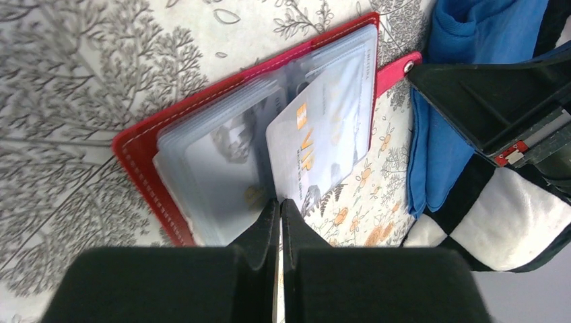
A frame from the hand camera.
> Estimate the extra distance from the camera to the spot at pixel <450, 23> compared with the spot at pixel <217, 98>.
9.0 cm.
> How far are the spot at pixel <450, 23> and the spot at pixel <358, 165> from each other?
12.3 cm.
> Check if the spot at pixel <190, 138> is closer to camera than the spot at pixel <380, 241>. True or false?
True.
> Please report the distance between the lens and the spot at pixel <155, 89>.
10.2 cm.
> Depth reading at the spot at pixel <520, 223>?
43.6 cm.
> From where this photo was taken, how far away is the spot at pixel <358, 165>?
24.1 cm.
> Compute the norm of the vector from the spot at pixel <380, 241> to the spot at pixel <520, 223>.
24.3 cm.
